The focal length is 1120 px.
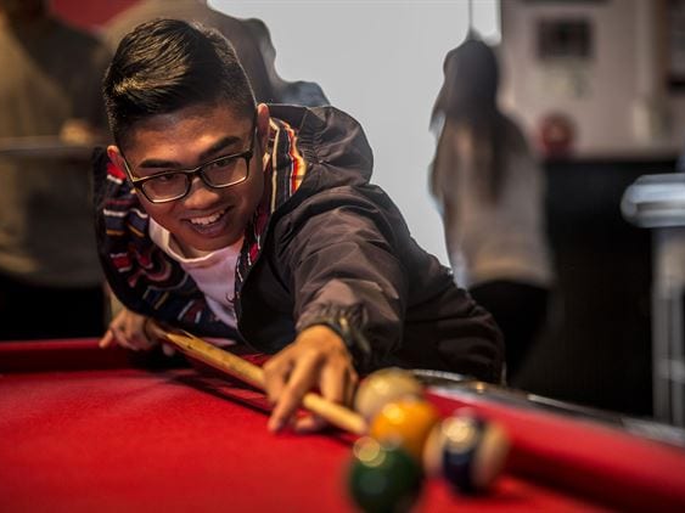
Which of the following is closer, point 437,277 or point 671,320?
point 437,277

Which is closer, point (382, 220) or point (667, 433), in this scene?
point (667, 433)

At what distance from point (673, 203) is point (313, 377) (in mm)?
3835

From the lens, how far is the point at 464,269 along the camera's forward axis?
13.3 feet

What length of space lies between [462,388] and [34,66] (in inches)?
116

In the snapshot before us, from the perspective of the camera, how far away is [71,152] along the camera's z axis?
142 inches

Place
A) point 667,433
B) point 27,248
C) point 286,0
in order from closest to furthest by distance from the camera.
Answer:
point 667,433 < point 286,0 < point 27,248

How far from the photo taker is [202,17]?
2.09m

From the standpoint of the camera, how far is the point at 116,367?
2314 mm

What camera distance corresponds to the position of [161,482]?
44.1 inches

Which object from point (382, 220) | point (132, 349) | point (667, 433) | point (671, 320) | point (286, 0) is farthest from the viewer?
point (671, 320)

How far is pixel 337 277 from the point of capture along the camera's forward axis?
1.65 m

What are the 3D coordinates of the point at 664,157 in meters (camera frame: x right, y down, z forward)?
(1.81, -0.56, 6.29)

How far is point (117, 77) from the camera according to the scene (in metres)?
1.92

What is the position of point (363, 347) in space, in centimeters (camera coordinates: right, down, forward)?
(3, 12, 146)

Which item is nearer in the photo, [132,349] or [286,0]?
[132,349]

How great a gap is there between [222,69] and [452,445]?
3.39ft

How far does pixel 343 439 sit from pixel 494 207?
2775mm

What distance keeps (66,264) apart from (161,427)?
2.57 m

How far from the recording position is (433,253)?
2359 millimetres

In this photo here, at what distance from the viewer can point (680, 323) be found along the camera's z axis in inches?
221

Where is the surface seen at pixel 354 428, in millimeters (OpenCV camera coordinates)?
(13, 190, 1239)

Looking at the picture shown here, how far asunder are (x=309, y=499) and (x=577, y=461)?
242 mm
